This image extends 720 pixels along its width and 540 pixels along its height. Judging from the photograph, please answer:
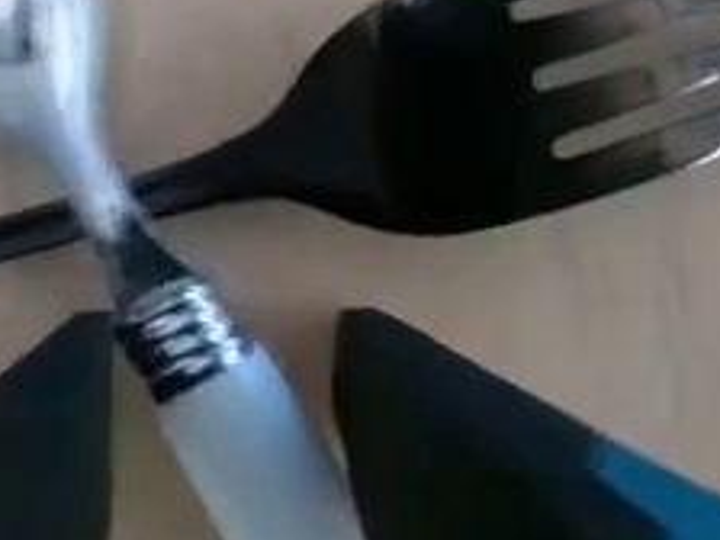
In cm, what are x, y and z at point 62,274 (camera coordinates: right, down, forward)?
(-3.1, 0.1, 10.6)

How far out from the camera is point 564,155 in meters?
0.101

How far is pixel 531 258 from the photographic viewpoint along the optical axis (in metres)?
0.108

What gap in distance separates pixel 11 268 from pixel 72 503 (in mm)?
41

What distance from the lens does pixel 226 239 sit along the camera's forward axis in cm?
10.7

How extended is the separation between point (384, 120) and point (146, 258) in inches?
1.06

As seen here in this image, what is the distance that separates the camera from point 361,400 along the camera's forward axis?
101 millimetres

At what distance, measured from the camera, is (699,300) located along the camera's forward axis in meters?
0.109

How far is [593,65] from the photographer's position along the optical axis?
10.0 centimetres

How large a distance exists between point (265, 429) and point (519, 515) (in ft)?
0.100

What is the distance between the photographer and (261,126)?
4.00 inches

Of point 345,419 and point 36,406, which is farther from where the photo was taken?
point 345,419

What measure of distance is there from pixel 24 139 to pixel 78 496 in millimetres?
43

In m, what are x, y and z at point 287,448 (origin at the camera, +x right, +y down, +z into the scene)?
(-0.007, 0.016, 0.099)

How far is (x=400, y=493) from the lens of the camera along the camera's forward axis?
0.095 meters
